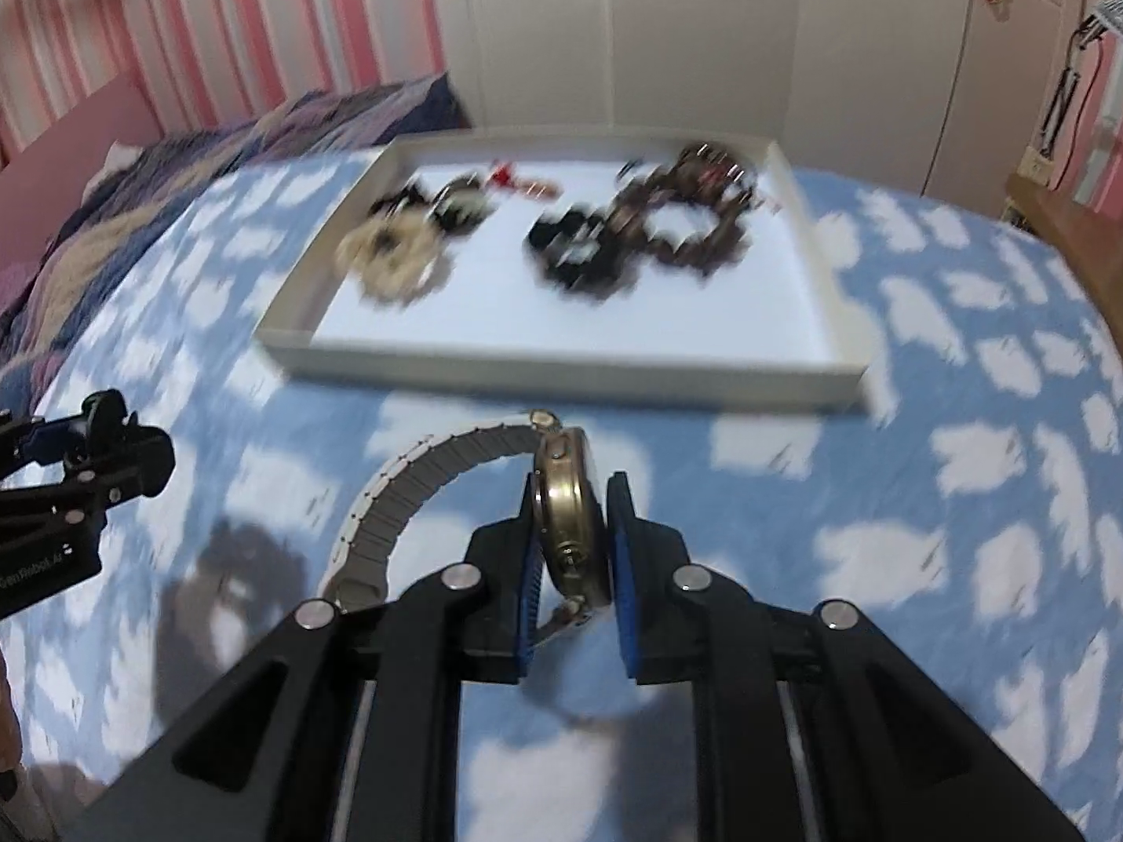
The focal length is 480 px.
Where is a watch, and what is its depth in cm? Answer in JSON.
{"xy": [565, 508], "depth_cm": 9.3}
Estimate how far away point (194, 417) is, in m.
0.24
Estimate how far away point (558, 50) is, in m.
0.92
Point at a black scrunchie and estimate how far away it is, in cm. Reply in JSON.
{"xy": [582, 256], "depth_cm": 29.4}
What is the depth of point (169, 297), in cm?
32.1
